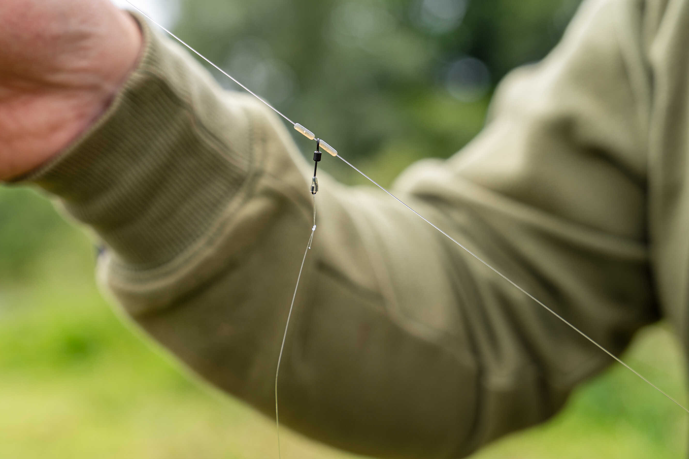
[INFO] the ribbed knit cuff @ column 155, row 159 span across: 3.5 inches.
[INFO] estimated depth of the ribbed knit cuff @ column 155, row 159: 15.0 inches.
